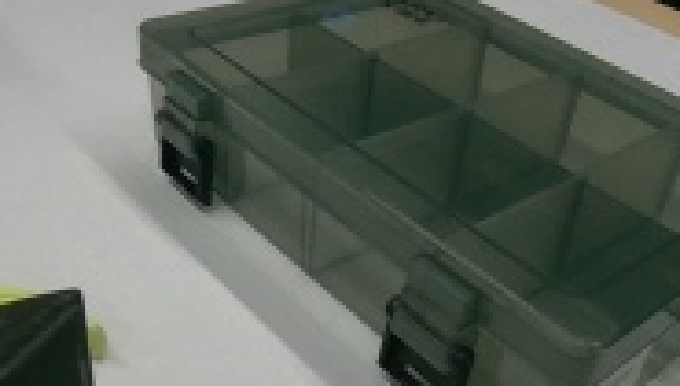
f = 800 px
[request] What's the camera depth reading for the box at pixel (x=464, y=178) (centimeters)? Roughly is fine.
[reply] Estimated at 27cm.
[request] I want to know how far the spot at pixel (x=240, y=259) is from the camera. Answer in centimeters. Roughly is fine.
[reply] It's roughly 26cm from the lens.
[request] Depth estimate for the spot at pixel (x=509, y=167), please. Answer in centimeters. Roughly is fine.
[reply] Around 26cm.
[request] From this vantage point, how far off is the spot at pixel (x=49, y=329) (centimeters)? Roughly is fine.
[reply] It's 8cm away.
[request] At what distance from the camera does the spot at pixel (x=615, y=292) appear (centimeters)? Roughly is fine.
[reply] I'd say 18cm.
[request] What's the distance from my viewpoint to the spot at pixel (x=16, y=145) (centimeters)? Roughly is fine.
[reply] I'd say 31cm.
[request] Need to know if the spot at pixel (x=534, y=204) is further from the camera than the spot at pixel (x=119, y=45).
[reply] no
